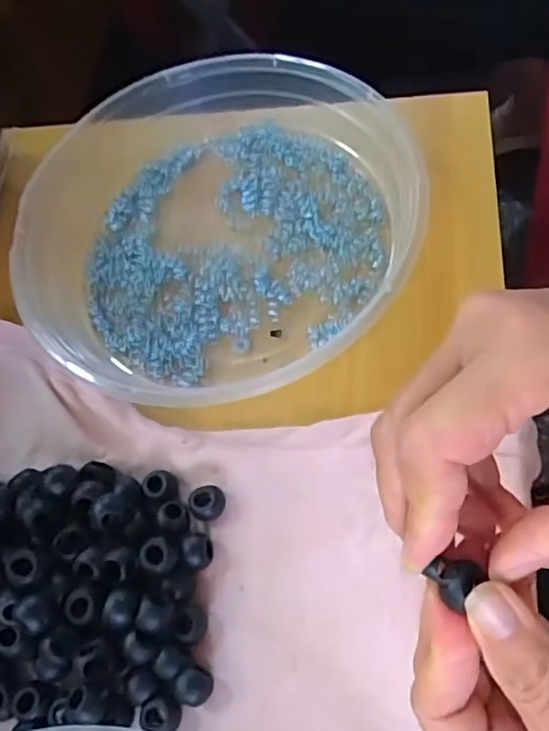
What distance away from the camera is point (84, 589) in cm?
26.0

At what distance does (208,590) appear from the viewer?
0.270 metres

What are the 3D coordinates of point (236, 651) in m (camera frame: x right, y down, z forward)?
(-0.014, 0.119, 0.259)

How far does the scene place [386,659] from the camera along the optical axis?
24.1cm

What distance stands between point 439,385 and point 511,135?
0.897m

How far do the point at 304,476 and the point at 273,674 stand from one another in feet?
0.268

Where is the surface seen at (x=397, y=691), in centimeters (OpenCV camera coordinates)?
(5.0, 12.8, 23.5)

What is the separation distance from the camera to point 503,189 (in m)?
0.969

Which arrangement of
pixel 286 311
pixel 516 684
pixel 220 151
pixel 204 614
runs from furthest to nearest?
pixel 220 151, pixel 286 311, pixel 204 614, pixel 516 684

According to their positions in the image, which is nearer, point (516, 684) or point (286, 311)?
point (516, 684)

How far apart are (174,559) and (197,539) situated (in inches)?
0.55

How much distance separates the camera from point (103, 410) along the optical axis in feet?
1.008

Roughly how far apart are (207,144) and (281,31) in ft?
1.707

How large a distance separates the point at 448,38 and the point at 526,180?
31.5 cm

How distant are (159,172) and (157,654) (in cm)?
25.8

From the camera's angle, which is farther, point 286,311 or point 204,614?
point 286,311

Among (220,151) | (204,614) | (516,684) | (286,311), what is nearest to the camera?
(516,684)

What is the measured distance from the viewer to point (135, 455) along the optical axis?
0.983 feet

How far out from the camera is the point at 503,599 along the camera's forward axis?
0.177 meters

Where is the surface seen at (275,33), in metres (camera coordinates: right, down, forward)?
(0.009, -0.424, 0.811)

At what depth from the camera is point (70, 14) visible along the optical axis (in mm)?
848

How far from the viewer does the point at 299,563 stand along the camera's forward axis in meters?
0.266
